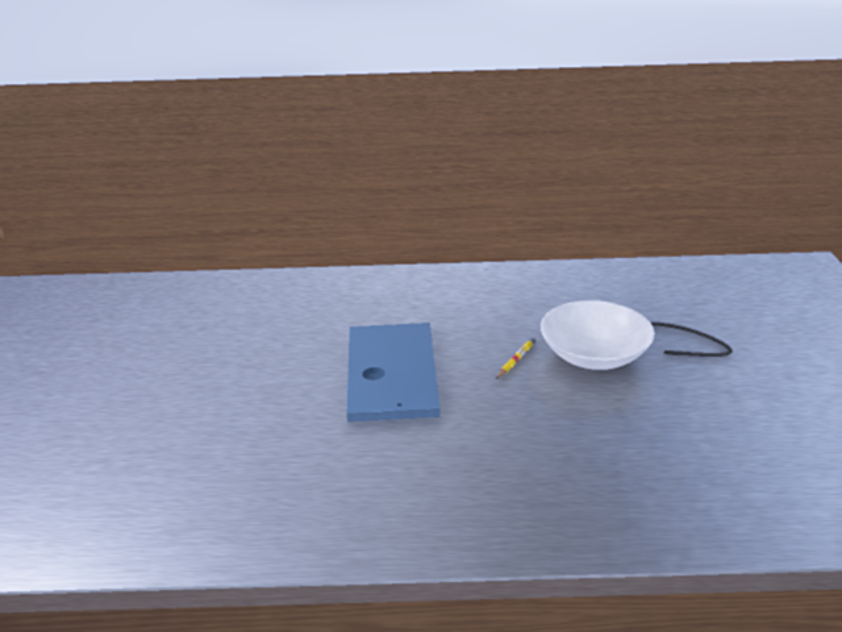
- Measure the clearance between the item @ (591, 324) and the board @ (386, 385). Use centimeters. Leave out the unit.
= 15
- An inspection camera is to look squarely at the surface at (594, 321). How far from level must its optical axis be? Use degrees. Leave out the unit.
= 44
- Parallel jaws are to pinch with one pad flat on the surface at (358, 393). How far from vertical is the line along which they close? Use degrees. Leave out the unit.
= 0
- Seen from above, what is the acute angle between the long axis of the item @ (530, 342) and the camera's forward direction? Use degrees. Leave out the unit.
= 34
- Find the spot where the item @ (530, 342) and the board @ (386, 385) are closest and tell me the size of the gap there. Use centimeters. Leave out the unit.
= 8
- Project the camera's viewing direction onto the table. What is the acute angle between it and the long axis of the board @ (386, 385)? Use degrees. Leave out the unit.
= 2
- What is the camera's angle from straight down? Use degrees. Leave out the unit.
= 59
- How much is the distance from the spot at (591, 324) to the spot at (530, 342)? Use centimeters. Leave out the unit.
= 10
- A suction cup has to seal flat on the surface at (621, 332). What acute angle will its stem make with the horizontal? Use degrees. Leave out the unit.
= 48
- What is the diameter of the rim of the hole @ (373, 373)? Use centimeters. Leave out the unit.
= 3
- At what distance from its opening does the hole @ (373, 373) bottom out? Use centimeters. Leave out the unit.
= 1
